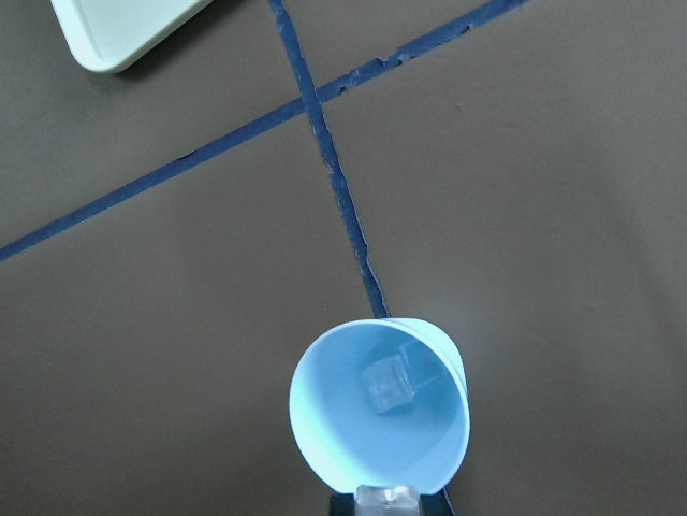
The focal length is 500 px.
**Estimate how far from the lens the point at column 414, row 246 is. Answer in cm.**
28.2

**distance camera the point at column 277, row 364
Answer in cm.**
31.3

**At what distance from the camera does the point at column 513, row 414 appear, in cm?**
26.6

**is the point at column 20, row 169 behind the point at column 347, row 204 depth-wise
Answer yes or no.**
Yes.

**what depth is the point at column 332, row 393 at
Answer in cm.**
24.0

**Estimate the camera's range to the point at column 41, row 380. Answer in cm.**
38.3

